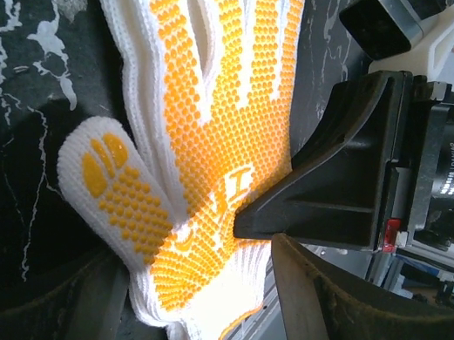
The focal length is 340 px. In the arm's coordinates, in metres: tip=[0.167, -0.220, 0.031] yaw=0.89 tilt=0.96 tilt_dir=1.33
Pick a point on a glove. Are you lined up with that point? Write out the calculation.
Glove: pixel (208, 52)
Where the gripper would land if lowered vertically: (188, 235)
Offset right in the image ~ 0.020 m
Offset up in the image ~ 0.073 m
Image right, in the arm's axes = (cos(yaw), sin(yaw)) = (cos(0.89), sin(0.89)) = (0.629, 0.777)
Image up, in the arm's axes = (-sin(yaw), cos(yaw)) = (-0.777, 0.629)
Move = offset right * image right + offset up * image up = 0.020 * (0.629, 0.777) + 0.073 * (-0.777, 0.629) = (-0.044, 0.061) m
Goal = tip + move = (0.167, -0.220) + (-0.044, 0.061) = (0.123, -0.159) m
Length of the move = sqrt((-0.044)**2 + 0.061**2) = 0.075 m
Lined up (within 0.02 m)? 0.075 >= 0.02, so no
